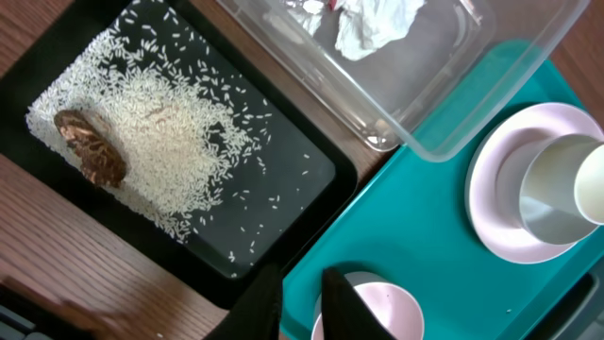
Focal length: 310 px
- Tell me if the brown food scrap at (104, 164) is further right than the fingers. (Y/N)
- N
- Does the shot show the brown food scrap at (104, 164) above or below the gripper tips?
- above
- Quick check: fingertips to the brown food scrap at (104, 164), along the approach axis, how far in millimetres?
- 166mm
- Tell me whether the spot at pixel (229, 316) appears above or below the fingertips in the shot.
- below
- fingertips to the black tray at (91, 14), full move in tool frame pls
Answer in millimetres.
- left by 180mm; up by 78mm; forward by 219mm
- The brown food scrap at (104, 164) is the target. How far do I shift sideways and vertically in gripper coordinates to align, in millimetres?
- left by 171mm; down by 38mm
